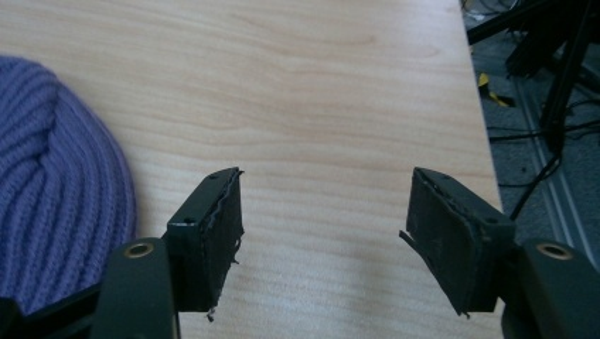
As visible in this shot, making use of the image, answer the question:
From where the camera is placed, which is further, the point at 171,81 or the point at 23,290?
the point at 171,81

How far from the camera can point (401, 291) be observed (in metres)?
0.118

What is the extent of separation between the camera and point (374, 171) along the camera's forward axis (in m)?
0.148

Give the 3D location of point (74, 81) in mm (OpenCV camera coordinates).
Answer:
(-123, -48, 167)

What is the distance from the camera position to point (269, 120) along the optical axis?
6.32 inches

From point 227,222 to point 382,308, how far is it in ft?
0.234

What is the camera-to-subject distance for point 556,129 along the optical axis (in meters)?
1.027

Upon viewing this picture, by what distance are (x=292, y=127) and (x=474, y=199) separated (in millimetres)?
99

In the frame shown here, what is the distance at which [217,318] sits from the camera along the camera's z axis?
0.110 meters

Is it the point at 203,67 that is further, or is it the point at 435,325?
the point at 203,67

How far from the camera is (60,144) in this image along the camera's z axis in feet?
0.423

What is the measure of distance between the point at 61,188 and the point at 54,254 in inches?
1.01

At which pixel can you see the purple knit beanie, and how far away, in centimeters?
(48, 175), 11.8 centimeters

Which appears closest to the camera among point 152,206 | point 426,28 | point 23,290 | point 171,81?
point 23,290

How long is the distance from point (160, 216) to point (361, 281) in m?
0.086

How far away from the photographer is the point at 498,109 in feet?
3.603

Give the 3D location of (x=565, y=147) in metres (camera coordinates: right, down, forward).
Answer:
(0.913, -0.074, 1.048)

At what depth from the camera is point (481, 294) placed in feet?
0.227
